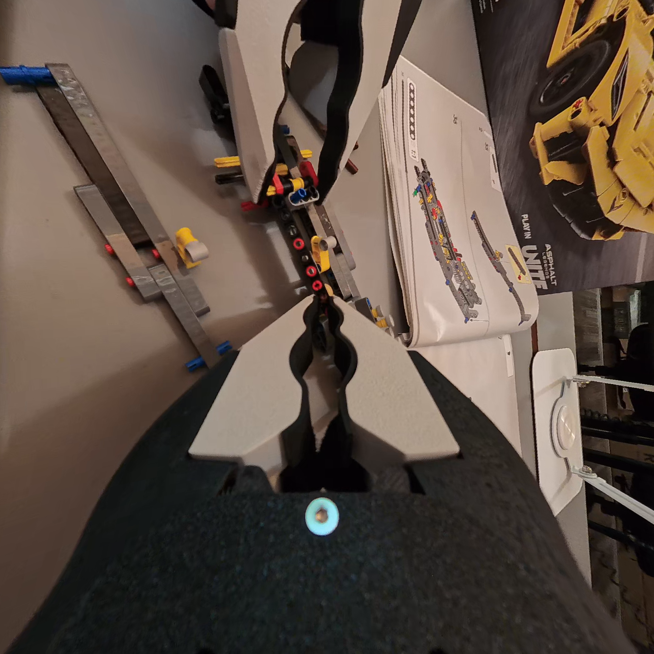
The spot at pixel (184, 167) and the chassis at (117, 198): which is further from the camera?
The spot at pixel (184, 167)

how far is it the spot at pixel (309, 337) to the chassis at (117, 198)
Approximately 4.3 inches

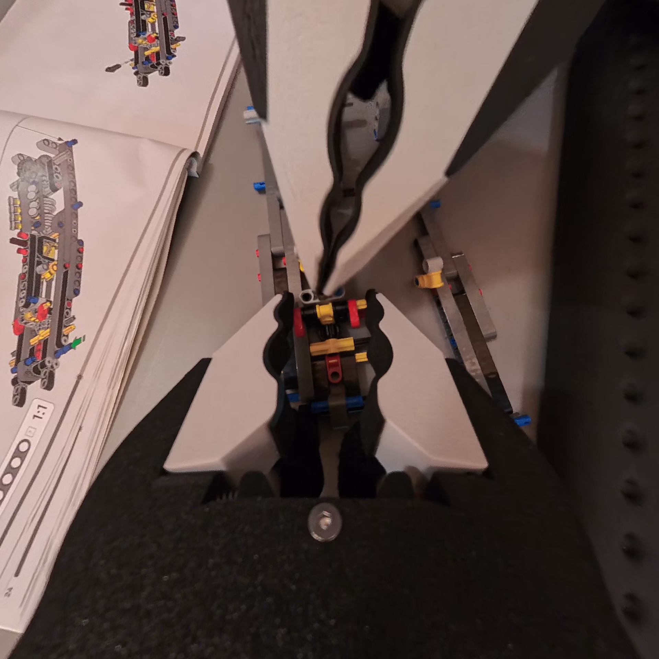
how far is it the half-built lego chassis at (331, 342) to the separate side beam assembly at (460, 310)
Approximately 3.0 inches

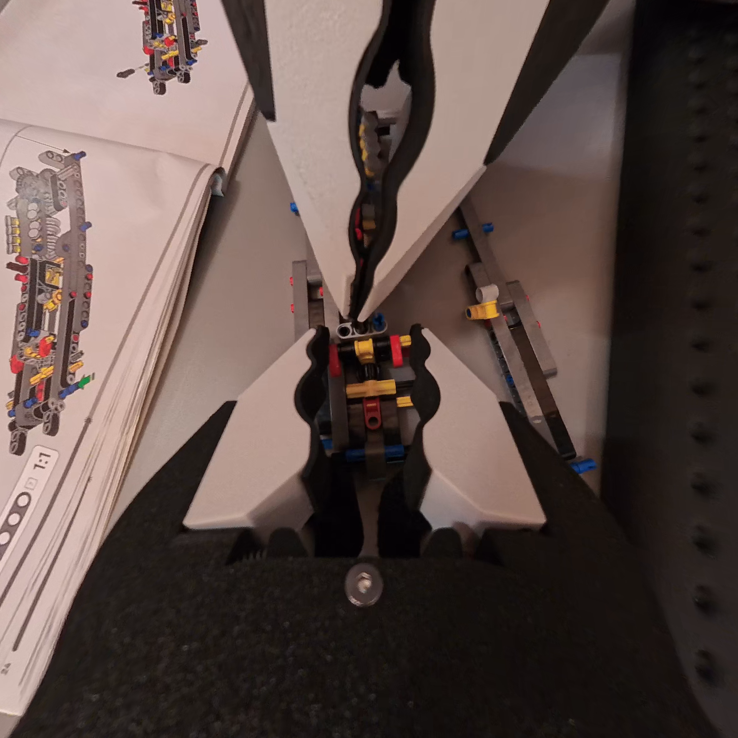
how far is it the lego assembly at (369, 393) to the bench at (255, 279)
Approximately 3.6 inches

